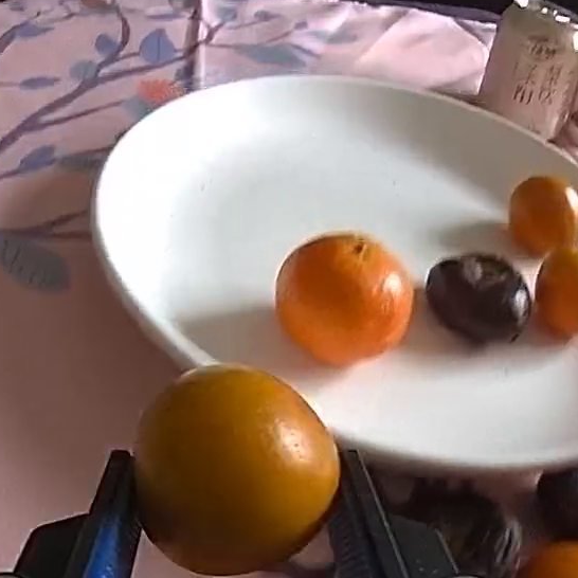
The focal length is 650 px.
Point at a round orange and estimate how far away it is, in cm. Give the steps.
Position in the image: (343, 294)
Edges: (295, 250), (392, 347)
Span in pixels = sqrt((392 - 295)**2 + (347 - 250)**2) = 137 px
True span ~ 4.6 cm
Distance from the camera = focal length * true span / span in pixels = 650 * 4.6 / 137 = 21.8 cm
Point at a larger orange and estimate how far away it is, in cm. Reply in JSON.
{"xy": [237, 466], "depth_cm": 9.6}
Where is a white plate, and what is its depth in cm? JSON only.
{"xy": [226, 179], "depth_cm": 30.5}
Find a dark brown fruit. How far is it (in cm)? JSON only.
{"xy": [479, 294], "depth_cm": 23.6}
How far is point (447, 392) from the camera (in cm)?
22.7
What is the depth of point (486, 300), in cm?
23.5
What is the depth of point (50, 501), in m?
0.186
